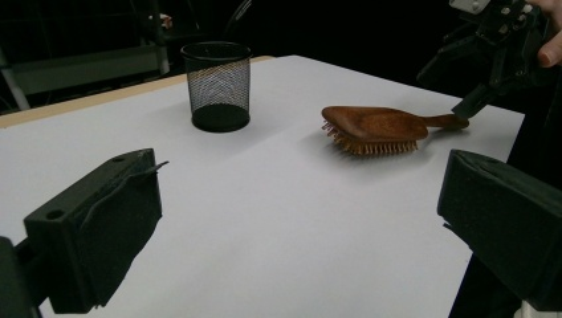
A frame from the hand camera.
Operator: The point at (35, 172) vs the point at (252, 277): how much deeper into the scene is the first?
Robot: 8.5cm.
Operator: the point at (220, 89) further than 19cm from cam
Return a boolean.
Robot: True
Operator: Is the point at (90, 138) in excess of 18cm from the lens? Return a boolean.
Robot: True
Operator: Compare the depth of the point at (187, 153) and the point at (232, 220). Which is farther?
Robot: The point at (187, 153).
